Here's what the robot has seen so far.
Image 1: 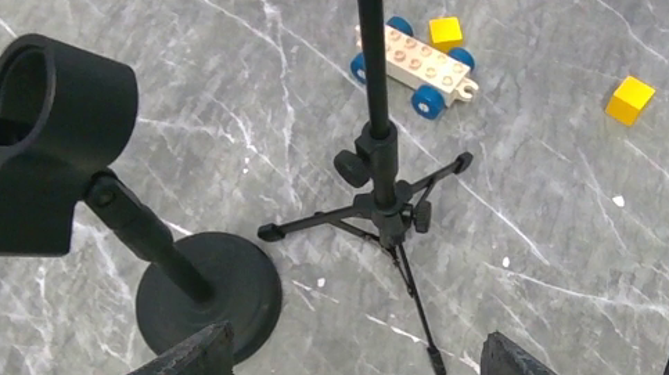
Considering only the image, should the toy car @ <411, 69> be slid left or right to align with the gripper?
left
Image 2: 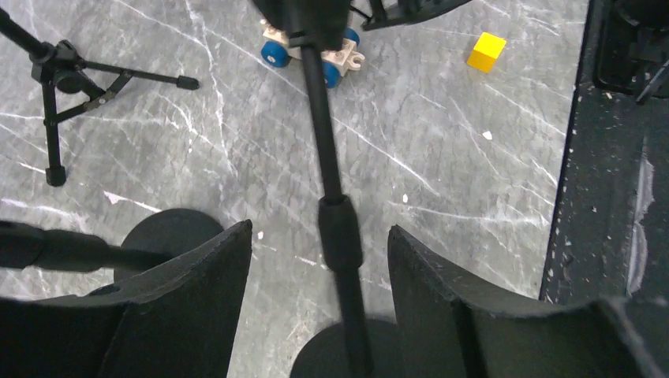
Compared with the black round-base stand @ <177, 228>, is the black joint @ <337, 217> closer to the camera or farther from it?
closer
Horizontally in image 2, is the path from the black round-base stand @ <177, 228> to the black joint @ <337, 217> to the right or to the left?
right
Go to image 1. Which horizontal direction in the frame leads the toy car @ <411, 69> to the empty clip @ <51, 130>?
left
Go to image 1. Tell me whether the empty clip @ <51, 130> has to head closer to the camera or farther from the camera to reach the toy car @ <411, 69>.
farther
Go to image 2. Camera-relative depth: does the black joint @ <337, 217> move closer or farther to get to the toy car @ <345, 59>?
farther
